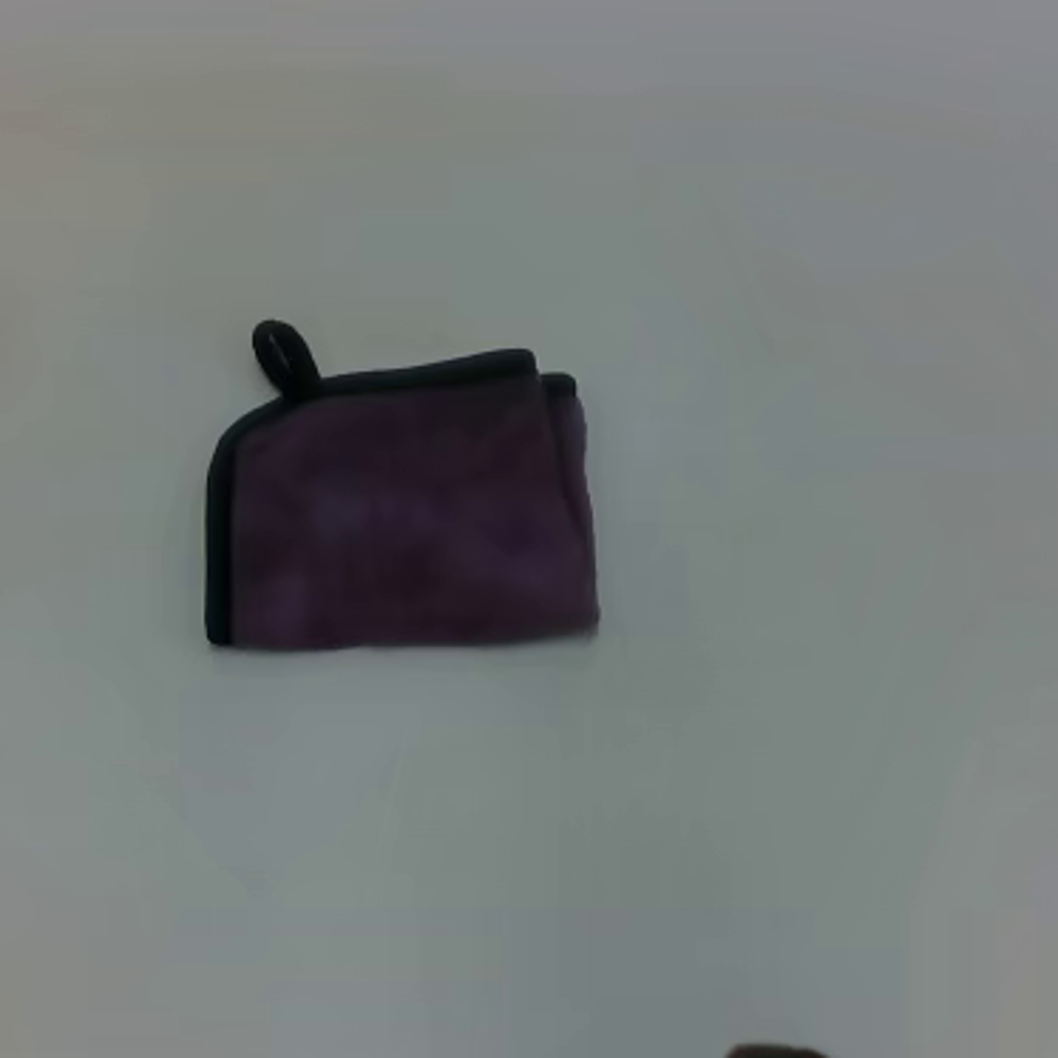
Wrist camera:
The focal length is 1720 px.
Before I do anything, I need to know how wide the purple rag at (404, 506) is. about 5.1 inches
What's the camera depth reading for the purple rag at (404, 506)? about 22.7 inches
